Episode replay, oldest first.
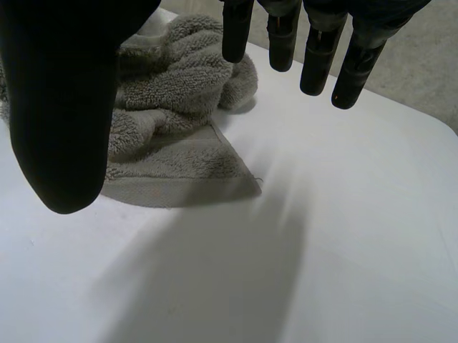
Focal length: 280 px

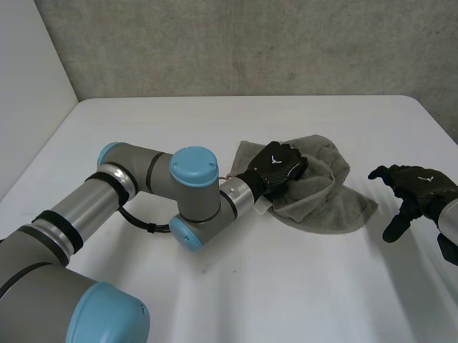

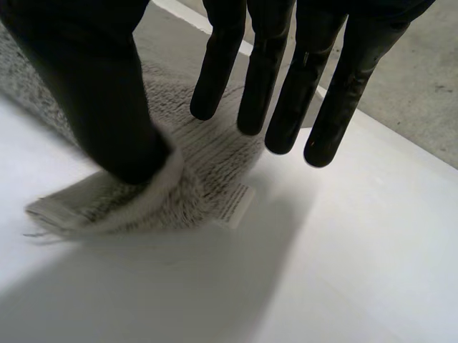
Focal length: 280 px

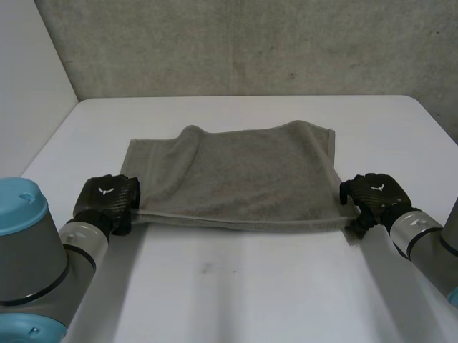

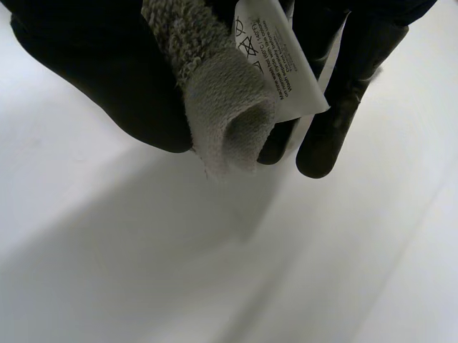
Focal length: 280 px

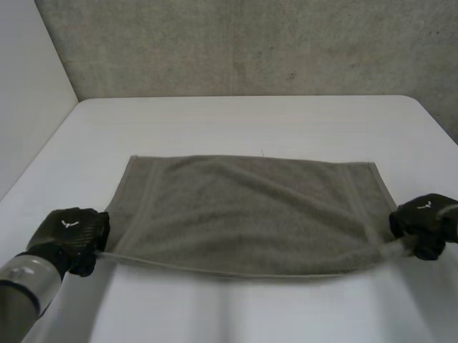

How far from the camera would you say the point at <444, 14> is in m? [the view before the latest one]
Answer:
0.467
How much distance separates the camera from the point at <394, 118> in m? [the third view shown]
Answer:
0.575
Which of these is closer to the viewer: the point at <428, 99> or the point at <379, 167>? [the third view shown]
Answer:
point at <379, 167>
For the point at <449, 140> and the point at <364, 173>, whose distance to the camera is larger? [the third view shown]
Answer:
point at <449, 140>
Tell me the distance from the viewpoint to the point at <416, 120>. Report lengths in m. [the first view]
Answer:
0.572
